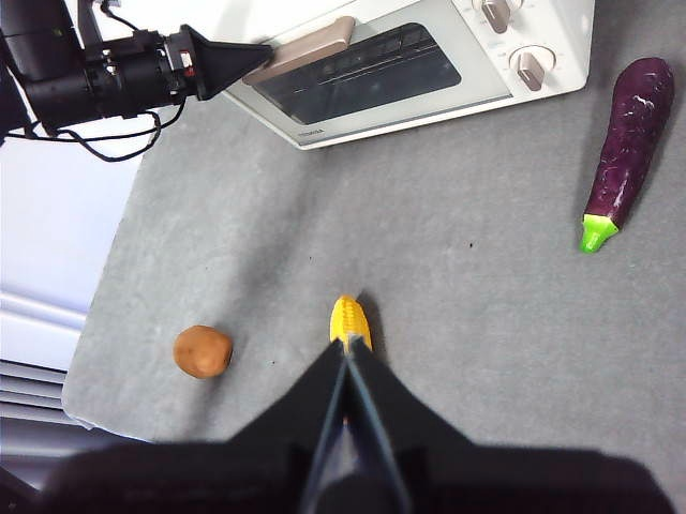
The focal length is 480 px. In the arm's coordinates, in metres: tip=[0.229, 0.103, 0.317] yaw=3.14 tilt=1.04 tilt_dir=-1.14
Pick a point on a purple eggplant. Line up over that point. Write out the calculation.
Purple eggplant: at (644, 88)
Where the gripper would land: (593, 469)
Offset right in the picture ≈ 0.113 m
Offset up in the picture ≈ 0.265 m
Picture right, in the arm's axes = (cos(yaw), sin(yaw)) = (cos(3.14), sin(3.14)) = (-1.000, 0.002)
Picture up, in the arm's axes = (-sin(yaw), cos(yaw)) = (-0.002, -1.000)
Move = offset right * picture right + offset up * picture up = 0.113 * (-1.000, 0.002) + 0.265 * (-0.002, -1.000) = (-0.114, -0.265) m
Goal = tip + move = (0.229, 0.103) + (-0.114, -0.265) = (0.115, -0.162) m
Distance to move = sqrt((-0.114)^2 + (-0.265)^2) = 0.288 m
Lined up before moving (within 0.02 m)? 0.288 >= 0.02, so no
